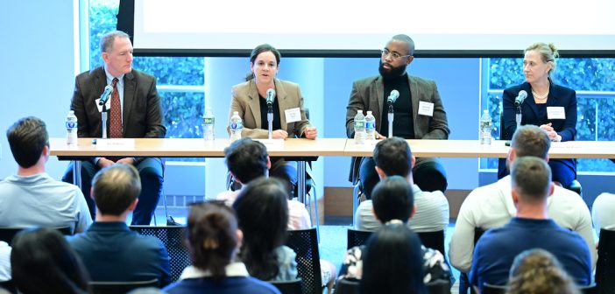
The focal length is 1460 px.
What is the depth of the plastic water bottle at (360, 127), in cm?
857.7
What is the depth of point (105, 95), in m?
8.417
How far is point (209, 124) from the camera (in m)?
8.813
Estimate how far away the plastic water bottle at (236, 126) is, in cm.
877.1
